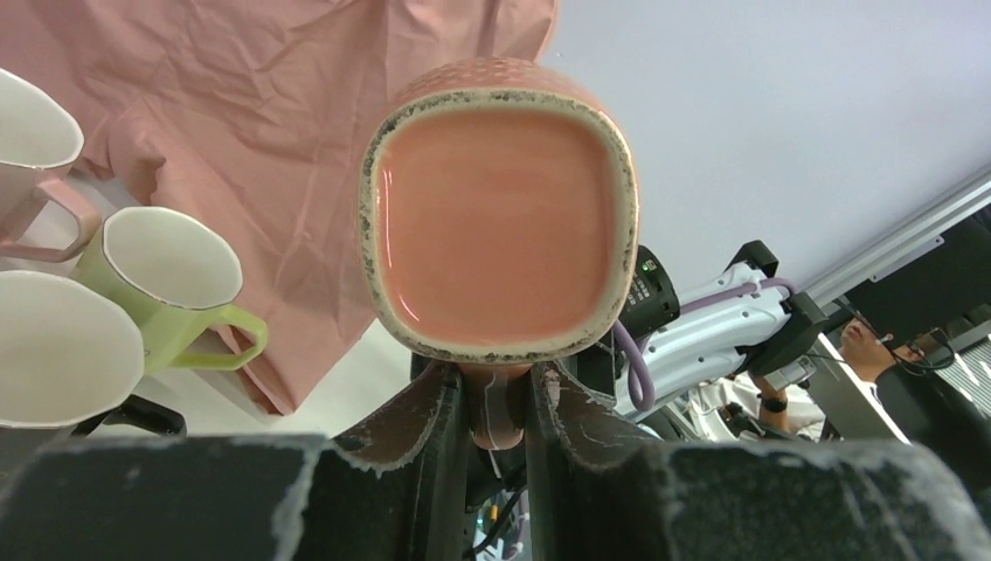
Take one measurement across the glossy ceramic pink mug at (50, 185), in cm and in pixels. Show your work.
True size ≈ 10.1 cm
Edges: (50, 98), (50, 261)
Size in pixels = 261 - 98 = 163 px
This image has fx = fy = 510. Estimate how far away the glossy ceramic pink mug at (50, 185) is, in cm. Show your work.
Depth = focal length * true size / size in pixels = 510 * 10.1 / 163 = 31.6 cm
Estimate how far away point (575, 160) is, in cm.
8.8
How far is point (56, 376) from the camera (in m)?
0.229
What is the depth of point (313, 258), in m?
0.454
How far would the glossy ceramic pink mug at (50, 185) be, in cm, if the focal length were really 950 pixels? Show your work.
Depth = focal length * true size / size in pixels = 950 * 10.1 / 163 = 58.9 cm
